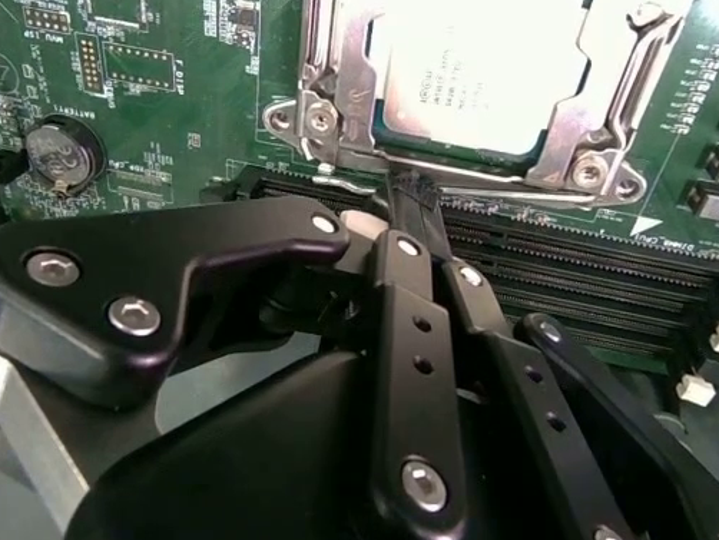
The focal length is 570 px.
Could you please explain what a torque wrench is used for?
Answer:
A torque wrench is used to tighten bolts or nuts to a specific torque.
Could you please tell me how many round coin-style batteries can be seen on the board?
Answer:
Just one.
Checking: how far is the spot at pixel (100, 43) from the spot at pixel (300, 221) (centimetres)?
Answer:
8.8 centimetres or so.
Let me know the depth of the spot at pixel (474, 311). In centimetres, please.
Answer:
Close to 11.2 centimetres.
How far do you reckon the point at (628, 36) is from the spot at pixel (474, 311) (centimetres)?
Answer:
That's roughly 7.0 centimetres.
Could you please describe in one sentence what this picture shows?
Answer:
A black, multi-fingered robotic hand is holding a dark brush-like tool over a green circuit board, near some long black slots and a processor in a metal frame.
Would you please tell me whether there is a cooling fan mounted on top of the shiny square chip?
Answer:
No, the top of the chip is uncovered.
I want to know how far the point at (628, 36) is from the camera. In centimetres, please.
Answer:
The depth is 12.0 centimetres.
